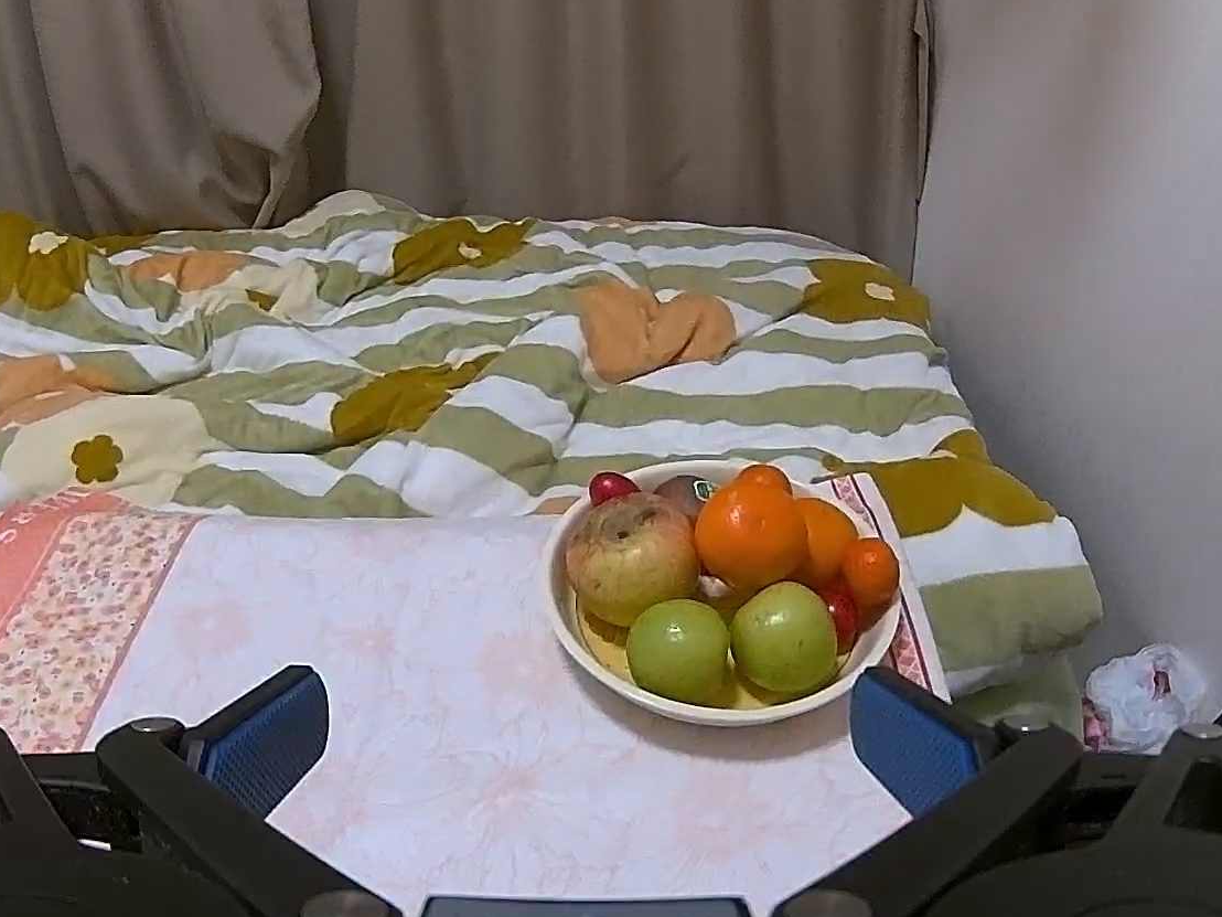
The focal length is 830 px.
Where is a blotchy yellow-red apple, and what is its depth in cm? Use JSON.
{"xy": [635, 555], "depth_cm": 41.4}
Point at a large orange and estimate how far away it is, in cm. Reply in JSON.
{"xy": [752, 533], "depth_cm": 40.6}
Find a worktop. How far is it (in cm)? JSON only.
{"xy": [462, 684], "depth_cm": 42.6}
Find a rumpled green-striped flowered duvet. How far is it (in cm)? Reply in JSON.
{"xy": [373, 354], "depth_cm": 105.4}
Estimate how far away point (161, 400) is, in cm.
91.3
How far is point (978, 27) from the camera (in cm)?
102.7
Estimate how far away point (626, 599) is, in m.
0.414
